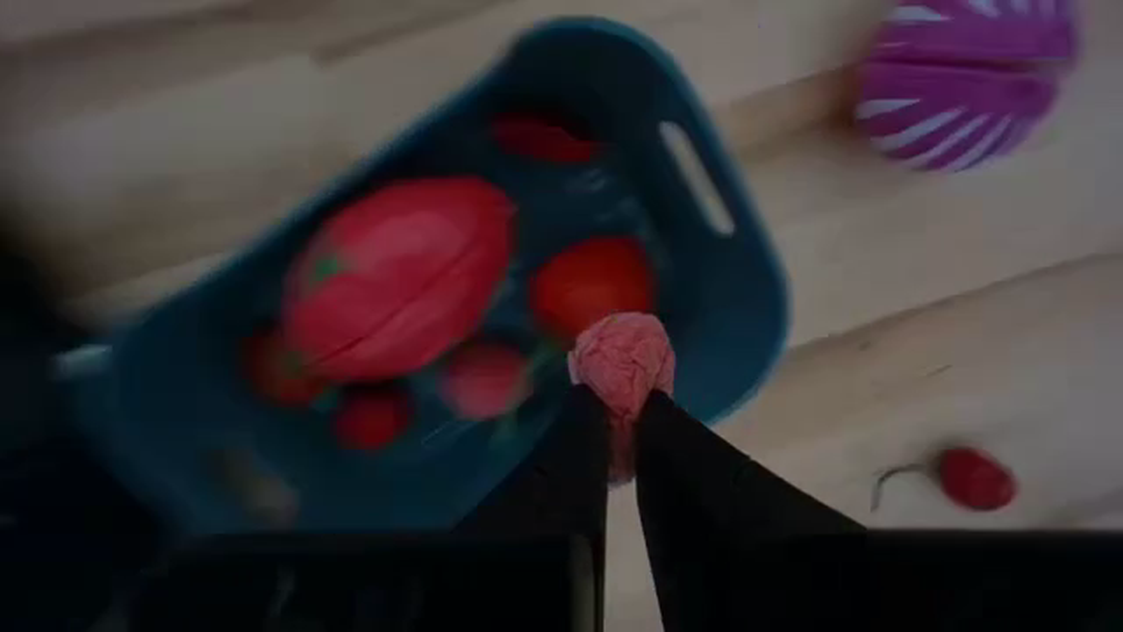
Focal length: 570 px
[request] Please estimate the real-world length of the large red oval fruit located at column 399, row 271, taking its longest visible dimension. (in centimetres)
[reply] 6.7
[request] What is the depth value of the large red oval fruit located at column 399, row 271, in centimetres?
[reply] 14.4
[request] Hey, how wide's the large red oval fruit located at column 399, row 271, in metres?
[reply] 0.044
